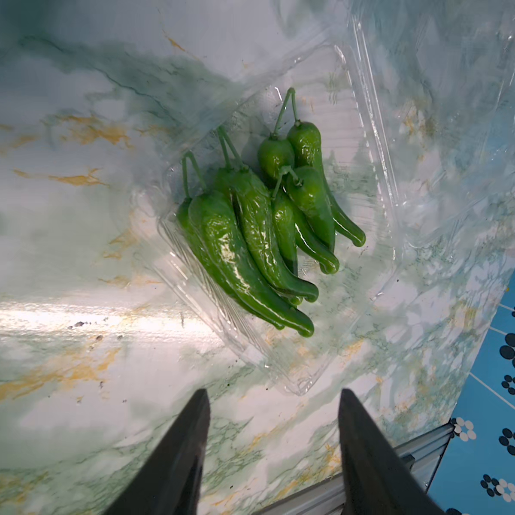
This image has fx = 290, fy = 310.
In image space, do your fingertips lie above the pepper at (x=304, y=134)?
no

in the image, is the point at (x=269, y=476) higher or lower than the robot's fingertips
lower

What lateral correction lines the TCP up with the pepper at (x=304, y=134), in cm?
right by 2.4

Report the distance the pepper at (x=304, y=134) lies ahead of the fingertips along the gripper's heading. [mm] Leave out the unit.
130

